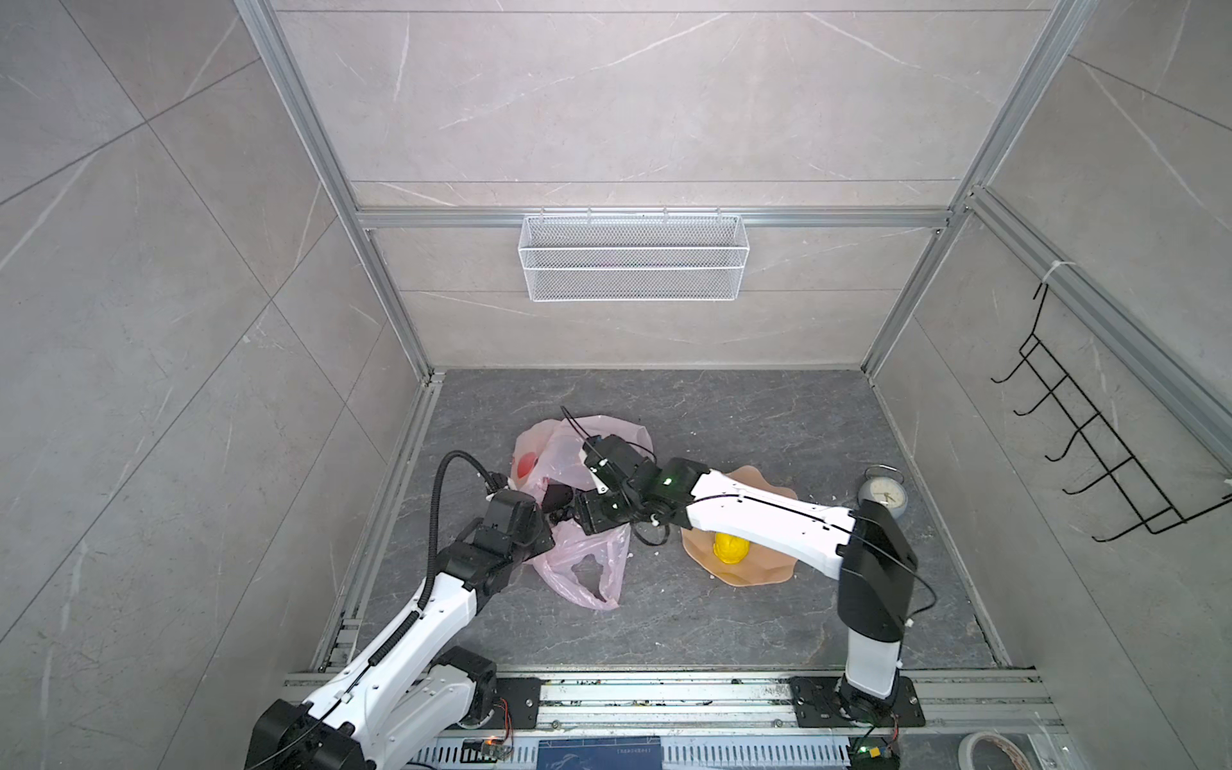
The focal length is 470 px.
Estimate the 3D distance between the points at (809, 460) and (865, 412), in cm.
22.4
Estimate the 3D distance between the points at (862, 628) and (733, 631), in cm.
36.4
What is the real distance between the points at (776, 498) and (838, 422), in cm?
68.5
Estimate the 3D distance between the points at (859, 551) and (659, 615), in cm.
47.8
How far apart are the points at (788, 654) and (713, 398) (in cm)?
58.1
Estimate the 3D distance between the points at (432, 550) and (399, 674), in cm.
14.0
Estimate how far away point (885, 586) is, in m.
0.46
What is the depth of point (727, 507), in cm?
54.3
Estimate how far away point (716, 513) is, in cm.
54.9
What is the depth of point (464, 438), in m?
1.09
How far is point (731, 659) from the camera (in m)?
0.80
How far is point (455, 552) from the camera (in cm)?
59.5
